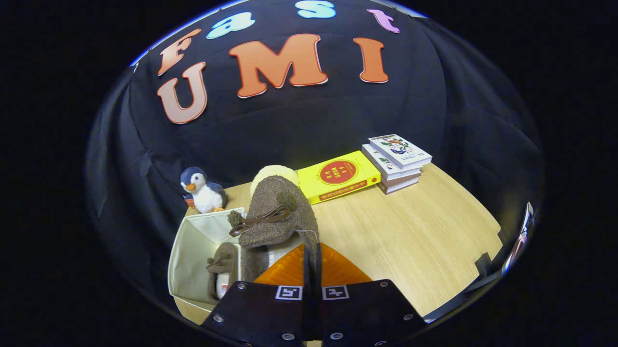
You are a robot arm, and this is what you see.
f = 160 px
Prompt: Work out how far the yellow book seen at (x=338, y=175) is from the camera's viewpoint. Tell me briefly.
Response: Somewhere near 20.1 in.

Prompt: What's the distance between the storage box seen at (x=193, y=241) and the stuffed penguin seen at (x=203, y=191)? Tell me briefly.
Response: Approximately 8.9 in.

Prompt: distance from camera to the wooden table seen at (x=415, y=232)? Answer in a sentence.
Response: Its depth is about 12.9 in.

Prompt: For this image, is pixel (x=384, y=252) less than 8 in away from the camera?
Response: no

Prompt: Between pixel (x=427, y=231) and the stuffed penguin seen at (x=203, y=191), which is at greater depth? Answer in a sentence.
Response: That would be the stuffed penguin seen at (x=203, y=191).

